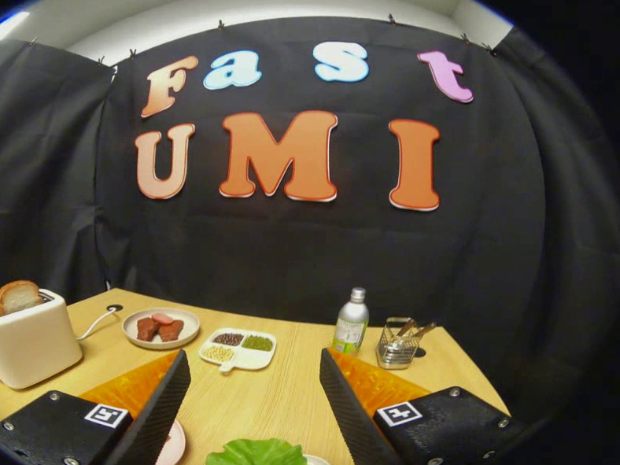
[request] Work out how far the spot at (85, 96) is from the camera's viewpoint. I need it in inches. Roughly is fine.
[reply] 30 in
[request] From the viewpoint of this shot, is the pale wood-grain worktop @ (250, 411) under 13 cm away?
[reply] Nope
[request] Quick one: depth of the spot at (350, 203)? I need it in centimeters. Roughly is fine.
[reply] 72 cm
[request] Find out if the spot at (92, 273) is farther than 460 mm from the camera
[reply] Yep
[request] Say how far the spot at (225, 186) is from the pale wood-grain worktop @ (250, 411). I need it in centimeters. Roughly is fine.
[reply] 71 cm
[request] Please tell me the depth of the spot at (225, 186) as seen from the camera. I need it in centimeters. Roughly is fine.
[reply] 78 cm
